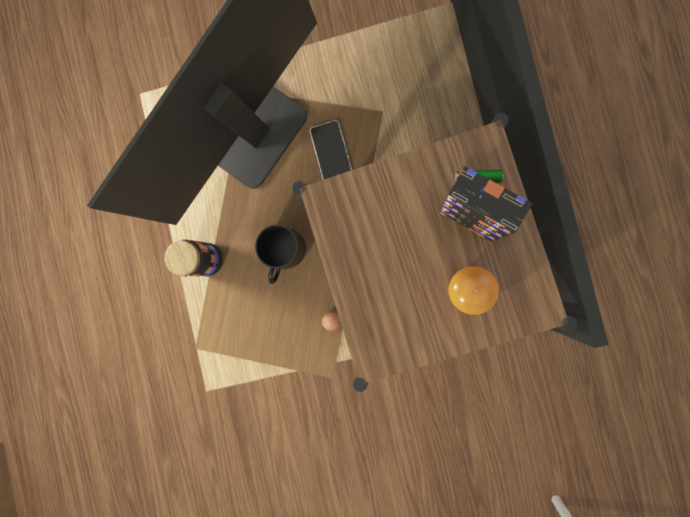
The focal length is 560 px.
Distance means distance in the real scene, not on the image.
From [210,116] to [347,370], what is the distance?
44.17 inches

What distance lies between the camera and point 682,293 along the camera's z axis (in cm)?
179.3

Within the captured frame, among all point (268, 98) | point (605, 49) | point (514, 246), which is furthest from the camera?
point (605, 49)

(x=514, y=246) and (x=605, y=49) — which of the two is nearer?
(x=514, y=246)

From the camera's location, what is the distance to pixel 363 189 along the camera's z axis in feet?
2.740

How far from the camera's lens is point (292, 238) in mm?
1253

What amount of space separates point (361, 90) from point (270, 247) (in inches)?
16.10

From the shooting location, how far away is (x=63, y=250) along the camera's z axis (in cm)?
205.6

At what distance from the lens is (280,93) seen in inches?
49.53

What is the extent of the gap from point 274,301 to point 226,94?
18.66 inches

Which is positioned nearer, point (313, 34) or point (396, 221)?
point (396, 221)

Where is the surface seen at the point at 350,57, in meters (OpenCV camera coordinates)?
(0.013, -0.453, 1.253)

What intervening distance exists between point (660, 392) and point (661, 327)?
208mm

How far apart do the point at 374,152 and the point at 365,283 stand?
492mm

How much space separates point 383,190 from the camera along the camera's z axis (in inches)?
32.73

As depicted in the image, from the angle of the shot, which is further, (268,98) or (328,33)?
(328,33)

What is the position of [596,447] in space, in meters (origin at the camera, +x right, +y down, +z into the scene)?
(0.818, 0.616, 1.813)

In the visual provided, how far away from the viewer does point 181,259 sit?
1132 millimetres

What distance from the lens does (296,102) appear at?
125.4 centimetres

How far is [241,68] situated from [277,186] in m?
0.303

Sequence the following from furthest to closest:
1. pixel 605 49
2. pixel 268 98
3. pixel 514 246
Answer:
pixel 605 49 > pixel 268 98 > pixel 514 246

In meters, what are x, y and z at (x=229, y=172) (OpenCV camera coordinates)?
(-0.262, -0.195, 1.268)

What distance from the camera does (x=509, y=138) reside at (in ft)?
3.295
